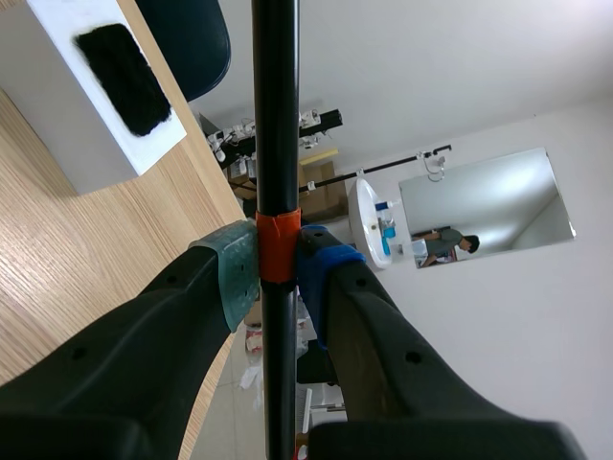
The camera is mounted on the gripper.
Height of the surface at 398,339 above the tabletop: 12.6 inches
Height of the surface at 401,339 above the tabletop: 12.7 inches
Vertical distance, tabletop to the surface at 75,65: 3.3 inches
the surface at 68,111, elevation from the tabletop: 2.1 inches
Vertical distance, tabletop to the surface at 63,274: 0.0 inches
